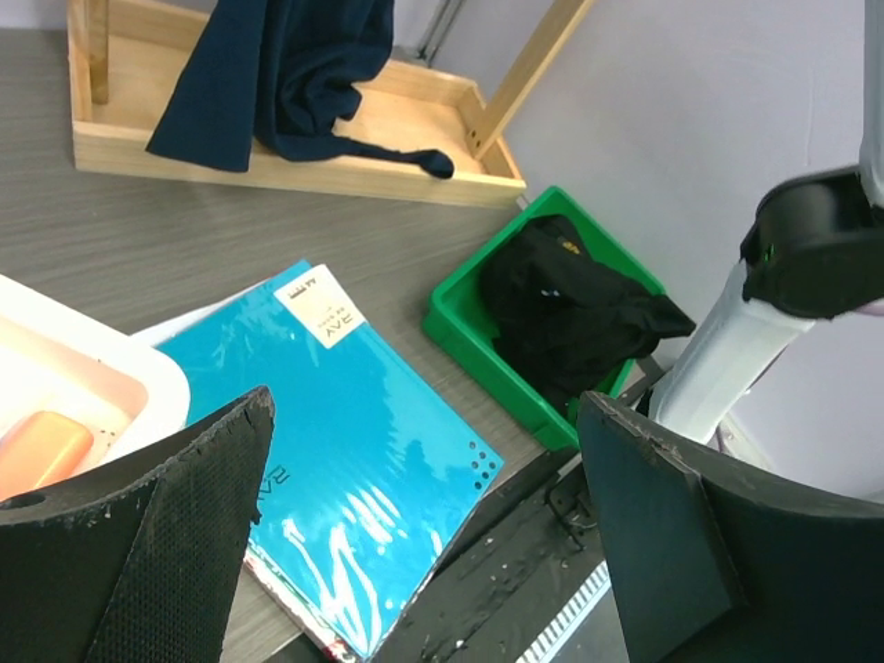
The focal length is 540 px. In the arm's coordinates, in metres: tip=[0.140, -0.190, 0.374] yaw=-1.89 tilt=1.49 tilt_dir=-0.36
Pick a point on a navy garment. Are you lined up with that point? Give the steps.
Navy garment: pixel (271, 72)
Going straight down, the gripper lands at: (229, 596)
Offset right in the image ~ -0.072 m (measured parallel to the ground, though from here the point appears right of the landing spot)
Offset up in the image ~ 0.377 m
Image right, in the arm's axes = (cos(yaw), sin(yaw)) = (cos(-1.89), sin(-1.89)) = (-0.314, -0.949)
Image up, in the arm's axes = (-sin(yaw), cos(yaw)) = (0.949, -0.314)
Move = offset right * image right + offset up * image up = -0.072 * (-0.314, -0.949) + 0.377 * (0.949, -0.314) = (0.380, -0.050) m
Target = tip + move = (0.140, -0.190) + (0.380, -0.050) = (0.520, -0.240) m
Distance to move = sqrt(0.380**2 + (-0.050)**2) = 0.383 m
Lined up (within 0.02 m)? 0.383 >= 0.02, so no
